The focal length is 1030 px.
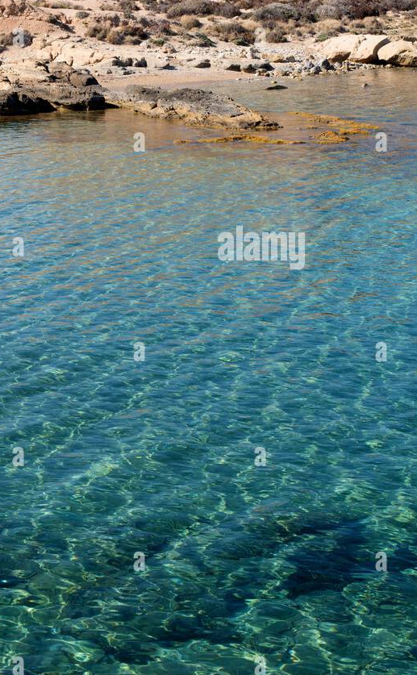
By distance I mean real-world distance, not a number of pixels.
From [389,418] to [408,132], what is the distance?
64.6 feet

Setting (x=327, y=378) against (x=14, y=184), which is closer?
(x=327, y=378)

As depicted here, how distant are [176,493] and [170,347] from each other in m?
3.89

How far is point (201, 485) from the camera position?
1044 cm

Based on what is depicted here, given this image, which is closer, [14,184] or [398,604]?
[398,604]

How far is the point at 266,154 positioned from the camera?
87.4 feet

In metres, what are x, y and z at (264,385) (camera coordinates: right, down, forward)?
(0.69, 0.59, 12.71)

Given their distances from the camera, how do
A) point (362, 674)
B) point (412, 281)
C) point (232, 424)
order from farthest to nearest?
point (412, 281) > point (232, 424) > point (362, 674)

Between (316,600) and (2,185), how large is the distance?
17.0 metres

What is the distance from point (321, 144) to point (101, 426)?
1781 centimetres

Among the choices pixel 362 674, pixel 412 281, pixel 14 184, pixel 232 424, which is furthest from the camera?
pixel 14 184

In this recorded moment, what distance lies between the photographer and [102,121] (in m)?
32.9

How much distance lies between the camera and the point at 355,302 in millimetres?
15454

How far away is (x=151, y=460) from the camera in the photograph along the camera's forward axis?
10937 mm

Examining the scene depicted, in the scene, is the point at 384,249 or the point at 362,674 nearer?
the point at 362,674

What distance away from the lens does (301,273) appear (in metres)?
16.9

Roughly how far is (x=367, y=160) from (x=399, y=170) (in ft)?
4.63

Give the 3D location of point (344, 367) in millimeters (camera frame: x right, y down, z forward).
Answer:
(1750, 383, 13128)

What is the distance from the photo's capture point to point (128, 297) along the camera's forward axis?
15.8m

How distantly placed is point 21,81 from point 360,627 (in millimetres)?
31215

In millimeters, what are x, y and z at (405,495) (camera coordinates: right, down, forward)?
(1942, 1559, 10123)

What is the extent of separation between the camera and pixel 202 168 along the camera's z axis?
82.0ft

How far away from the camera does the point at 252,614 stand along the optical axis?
27.7ft
